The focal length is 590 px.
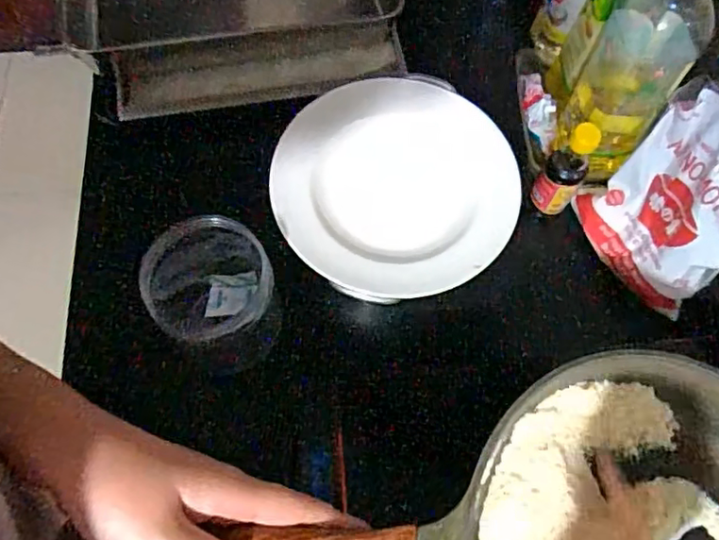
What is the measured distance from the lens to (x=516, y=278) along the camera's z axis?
2.182 ft

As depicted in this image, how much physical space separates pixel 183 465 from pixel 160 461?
0.01 meters

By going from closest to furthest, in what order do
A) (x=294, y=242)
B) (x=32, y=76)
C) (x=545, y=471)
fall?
(x=545, y=471) → (x=294, y=242) → (x=32, y=76)

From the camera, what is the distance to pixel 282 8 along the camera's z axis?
0.84 metres

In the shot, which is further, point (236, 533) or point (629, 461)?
point (629, 461)

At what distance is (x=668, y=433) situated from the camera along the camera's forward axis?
16.67 inches

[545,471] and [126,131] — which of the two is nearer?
[545,471]

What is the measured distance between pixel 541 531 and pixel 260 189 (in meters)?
0.44

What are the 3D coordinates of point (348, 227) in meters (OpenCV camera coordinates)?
(-0.008, -0.039, 0.512)

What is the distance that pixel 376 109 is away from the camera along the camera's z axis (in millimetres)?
562

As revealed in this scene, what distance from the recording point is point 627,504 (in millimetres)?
405

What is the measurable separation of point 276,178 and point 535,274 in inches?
12.47

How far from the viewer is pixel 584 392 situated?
1.356 ft

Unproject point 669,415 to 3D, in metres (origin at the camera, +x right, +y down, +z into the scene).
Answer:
(0.219, 0.101, 0.423)

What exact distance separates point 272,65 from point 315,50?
0.06 metres

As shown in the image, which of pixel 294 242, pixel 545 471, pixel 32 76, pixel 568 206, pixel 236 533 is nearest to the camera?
pixel 236 533

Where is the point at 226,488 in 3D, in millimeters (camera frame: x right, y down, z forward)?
(-65, 106, 317)

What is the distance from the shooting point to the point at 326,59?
2.226ft

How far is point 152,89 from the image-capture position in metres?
0.64

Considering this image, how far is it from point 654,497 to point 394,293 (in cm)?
22.5

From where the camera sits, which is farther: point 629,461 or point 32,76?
point 32,76

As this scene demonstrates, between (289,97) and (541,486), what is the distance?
46.6 cm

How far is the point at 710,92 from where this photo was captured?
47.9cm
